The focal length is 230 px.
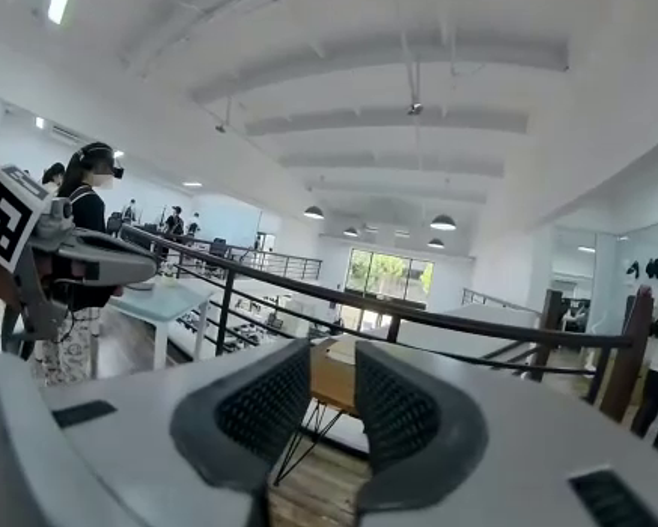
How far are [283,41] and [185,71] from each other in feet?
5.924

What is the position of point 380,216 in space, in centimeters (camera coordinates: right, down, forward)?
(145.0, -131.8, 623.4)

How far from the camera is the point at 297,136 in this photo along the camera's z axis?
4.400 metres

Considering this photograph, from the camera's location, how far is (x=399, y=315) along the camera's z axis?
4.297 feet

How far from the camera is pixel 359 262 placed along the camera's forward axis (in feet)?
20.790

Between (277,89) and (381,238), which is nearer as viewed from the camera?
(277,89)

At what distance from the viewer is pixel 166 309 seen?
1159 mm

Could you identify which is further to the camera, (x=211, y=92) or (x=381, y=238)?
(x=381, y=238)

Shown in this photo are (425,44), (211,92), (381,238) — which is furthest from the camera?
(381,238)

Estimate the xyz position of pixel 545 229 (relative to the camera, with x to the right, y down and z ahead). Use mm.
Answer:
(3309, -389, 2648)

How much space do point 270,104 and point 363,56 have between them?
6.961 ft

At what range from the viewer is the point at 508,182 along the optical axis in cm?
343.3

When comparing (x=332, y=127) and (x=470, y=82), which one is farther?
(x=332, y=127)

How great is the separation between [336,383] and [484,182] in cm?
552.7

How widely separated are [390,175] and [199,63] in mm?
4606

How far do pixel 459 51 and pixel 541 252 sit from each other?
9.901ft

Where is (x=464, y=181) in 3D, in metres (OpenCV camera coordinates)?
(3.196, -1.844, 4.610)

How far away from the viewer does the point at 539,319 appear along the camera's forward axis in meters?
2.042

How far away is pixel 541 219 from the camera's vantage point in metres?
2.299

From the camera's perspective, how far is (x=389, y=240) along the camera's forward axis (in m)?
6.139

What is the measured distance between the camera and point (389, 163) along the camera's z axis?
463.1cm

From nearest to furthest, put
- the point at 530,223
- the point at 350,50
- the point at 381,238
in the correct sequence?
the point at 350,50 < the point at 530,223 < the point at 381,238

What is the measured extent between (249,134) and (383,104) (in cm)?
299.0
